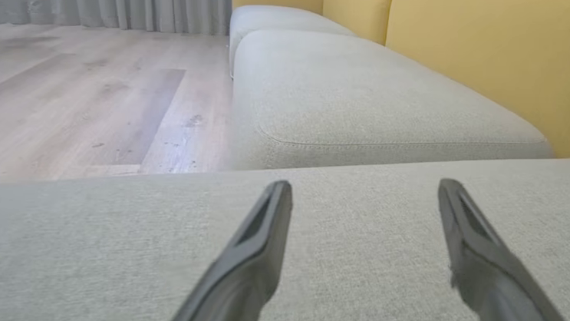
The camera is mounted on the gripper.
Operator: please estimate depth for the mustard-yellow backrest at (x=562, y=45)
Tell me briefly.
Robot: Somewhere near 0.64 m.
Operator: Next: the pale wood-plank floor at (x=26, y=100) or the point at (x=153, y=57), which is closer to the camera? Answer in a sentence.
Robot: It looks like the pale wood-plank floor at (x=26, y=100) is nearer.
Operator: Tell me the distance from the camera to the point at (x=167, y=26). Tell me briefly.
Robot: It's about 3.39 m away.
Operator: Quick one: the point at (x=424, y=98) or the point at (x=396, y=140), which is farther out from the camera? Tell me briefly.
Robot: The point at (x=424, y=98) is further away.
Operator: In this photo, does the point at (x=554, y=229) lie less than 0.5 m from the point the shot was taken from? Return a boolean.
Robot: true
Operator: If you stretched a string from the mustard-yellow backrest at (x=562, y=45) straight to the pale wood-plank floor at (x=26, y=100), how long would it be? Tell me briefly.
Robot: approx 1.83 m
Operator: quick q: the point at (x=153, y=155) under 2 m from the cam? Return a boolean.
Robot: true
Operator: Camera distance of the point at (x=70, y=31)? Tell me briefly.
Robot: It's 3.07 m away.
